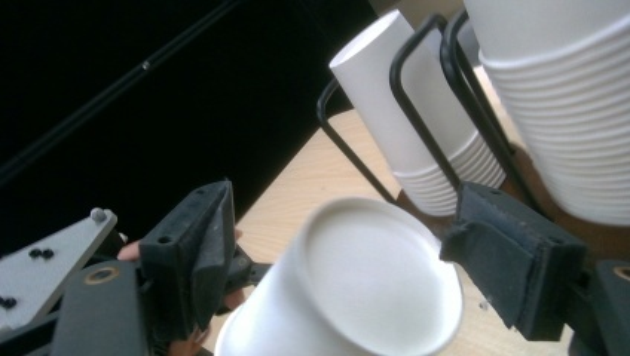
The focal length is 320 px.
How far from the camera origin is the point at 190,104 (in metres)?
1.24

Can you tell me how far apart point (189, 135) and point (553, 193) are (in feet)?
4.11

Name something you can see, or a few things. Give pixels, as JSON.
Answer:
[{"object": "paper cup", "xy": [357, 289]}]

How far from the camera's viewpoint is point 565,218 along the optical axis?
174 millimetres

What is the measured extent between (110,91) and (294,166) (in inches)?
37.18

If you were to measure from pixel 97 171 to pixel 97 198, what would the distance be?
99 millimetres

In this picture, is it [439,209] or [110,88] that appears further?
[110,88]

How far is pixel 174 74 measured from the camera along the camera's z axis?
1.21 m

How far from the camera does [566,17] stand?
0.356ft

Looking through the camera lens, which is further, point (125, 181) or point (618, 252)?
point (125, 181)

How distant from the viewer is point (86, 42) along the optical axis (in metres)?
1.09

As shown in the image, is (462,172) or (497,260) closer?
(497,260)

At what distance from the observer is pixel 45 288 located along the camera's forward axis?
0.13 m

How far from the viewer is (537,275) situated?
0.07m

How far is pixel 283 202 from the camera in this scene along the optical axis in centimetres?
48.0

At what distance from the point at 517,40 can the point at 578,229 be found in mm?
107

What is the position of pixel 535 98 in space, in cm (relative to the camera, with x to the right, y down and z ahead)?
(9.2, -3.3, 13.3)

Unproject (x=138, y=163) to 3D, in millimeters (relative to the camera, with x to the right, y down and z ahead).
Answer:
(-657, -53, 1205)
